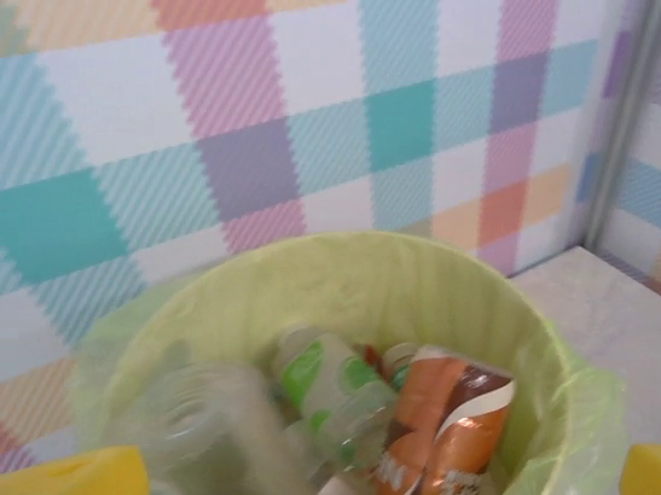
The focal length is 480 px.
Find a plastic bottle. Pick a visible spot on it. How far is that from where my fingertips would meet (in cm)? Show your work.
Where the fingertips would meet: pixel (383, 470), depth ≈ 9.3 cm
Plastic bottle: pixel (345, 401), depth ≈ 30.0 cm
Ahead = object depth − fingertip depth = 30.0 − 9.3 = 20.7 cm
Right of the fingertips ≈ -2.3 cm
Down from the fingertips ≈ 3.5 cm
Total distance = √(ahead² + right² + down²) = √(20.7² + (-2.3)² + 3.5²) = 21.1 cm
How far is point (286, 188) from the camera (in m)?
0.493
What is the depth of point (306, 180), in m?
0.499
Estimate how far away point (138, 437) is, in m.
0.254
